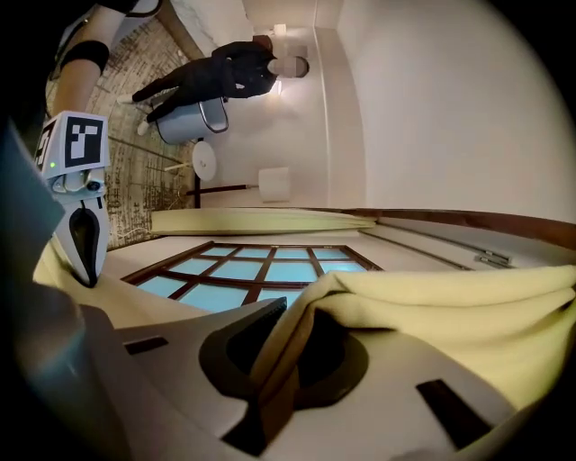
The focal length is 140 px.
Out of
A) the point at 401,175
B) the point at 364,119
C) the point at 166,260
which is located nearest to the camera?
the point at 166,260

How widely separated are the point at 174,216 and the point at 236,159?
4.073 feet

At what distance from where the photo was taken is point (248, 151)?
183.8cm

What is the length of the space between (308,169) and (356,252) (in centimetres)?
148.2

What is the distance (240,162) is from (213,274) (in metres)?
1.85

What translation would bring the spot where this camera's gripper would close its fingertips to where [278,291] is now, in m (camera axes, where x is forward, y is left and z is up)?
(0.351, 0.035, -0.157)

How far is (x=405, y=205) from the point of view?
1.13 m

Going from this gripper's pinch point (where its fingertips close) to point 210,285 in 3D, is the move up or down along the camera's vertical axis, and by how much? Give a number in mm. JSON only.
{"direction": "down", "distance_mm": 155}

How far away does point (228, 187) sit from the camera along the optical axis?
171.0 cm

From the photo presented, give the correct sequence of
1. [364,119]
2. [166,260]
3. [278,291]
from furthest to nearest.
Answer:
[364,119]
[166,260]
[278,291]

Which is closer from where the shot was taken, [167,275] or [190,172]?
[167,275]

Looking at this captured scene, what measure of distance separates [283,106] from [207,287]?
2579mm

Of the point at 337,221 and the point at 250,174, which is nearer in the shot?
the point at 337,221

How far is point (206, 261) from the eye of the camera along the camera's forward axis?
0.70 m

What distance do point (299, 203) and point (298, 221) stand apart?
2.752 ft

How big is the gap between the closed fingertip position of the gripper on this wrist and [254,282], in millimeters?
444

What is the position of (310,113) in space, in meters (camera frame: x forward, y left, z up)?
(1.760, -0.329, 1.892)

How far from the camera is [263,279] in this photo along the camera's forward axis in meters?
0.53

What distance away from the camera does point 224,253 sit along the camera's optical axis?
86.7 cm

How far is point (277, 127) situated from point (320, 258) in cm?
206.6

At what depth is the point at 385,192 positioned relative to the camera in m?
1.46

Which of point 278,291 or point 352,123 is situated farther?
point 352,123

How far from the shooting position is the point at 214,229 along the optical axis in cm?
116.6

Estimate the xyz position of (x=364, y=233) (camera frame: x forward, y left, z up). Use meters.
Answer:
(1.422, -0.842, -0.020)

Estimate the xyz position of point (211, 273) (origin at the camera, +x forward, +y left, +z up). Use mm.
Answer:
(564, 363, -192)

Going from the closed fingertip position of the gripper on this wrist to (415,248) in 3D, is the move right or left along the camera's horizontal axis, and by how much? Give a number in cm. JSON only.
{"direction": "right", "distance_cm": 83.9}

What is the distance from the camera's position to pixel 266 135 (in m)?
1.80
